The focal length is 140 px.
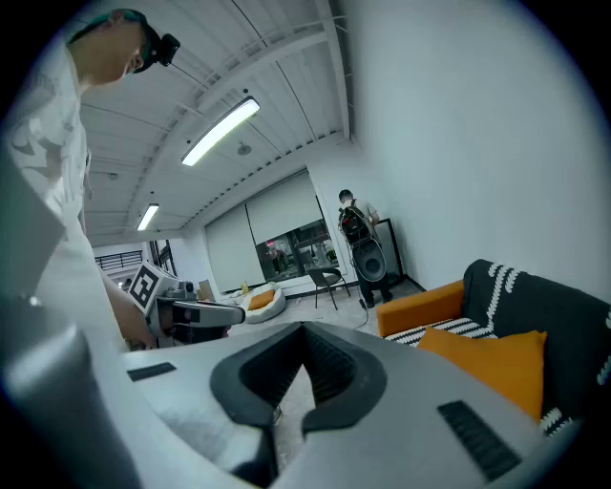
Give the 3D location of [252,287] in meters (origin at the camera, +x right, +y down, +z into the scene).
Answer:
(-1.250, 0.902, 3.169)

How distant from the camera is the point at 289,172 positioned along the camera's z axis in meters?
2.529

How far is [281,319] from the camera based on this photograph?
2.125m

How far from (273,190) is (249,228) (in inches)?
38.11

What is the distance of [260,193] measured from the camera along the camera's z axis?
2871 mm

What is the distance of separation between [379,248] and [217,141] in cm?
216.8

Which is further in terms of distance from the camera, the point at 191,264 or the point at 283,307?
the point at 191,264

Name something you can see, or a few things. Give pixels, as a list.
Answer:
- pillow (496, 369)

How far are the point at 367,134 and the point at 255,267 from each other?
3144 millimetres

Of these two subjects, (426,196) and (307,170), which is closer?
(426,196)

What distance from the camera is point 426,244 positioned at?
3.757 feet

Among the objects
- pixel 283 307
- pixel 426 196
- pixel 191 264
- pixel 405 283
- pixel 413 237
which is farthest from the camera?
pixel 191 264

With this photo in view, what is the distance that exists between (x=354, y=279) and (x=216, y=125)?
2858mm

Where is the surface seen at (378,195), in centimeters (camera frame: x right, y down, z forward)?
(114.0, -85.2, 208.3)

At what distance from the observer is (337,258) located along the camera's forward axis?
8.210 feet

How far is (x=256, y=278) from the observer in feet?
10.218

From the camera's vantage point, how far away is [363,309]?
5.577ft

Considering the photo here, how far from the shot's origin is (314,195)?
2.576 metres
